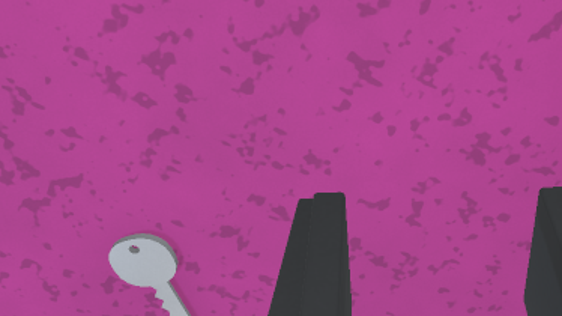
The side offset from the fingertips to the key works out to 9.5 cm to the left.
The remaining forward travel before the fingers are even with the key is 9.8 cm.
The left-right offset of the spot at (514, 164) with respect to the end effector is 4.0 cm to the right.
